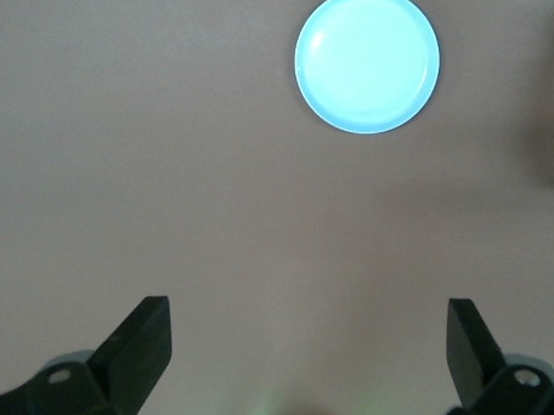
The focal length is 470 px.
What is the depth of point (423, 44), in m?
0.606
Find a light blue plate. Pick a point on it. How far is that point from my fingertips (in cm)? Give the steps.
Where the fingertips would meet: pixel (308, 325), depth: about 16.4 cm
Light blue plate: pixel (367, 50), depth: about 61.4 cm
Forward = object depth - fingertip depth = 61.4 - 16.4 = 45.0 cm
Right of the fingertips: about 4.9 cm
Down from the fingertips: about -18.9 cm
Total distance = sqrt(forward^2 + right^2 + down^2) = sqrt(45.0^2 + 4.9^2 + (-18.9)^2) = 49.1 cm
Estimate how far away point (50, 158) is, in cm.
66.2
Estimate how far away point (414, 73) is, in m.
0.615
